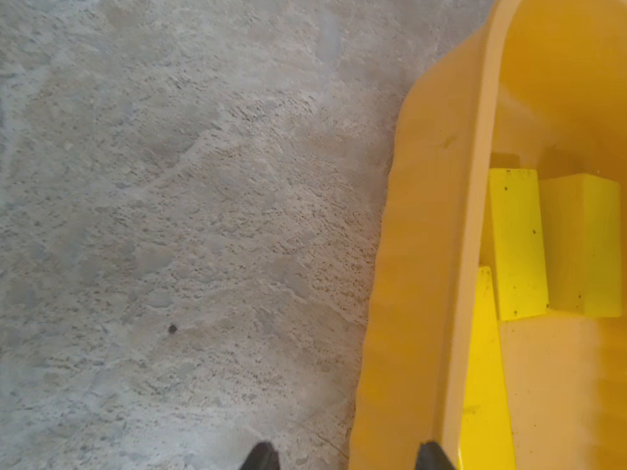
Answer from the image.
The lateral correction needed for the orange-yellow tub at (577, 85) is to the right.
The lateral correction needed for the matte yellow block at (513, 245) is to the right.
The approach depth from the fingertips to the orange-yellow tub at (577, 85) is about 5.8 inches.
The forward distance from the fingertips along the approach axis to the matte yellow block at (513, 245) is 3.8 inches.
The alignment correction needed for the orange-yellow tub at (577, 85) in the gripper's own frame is 4.3 inches to the right and 1.8 inches up.
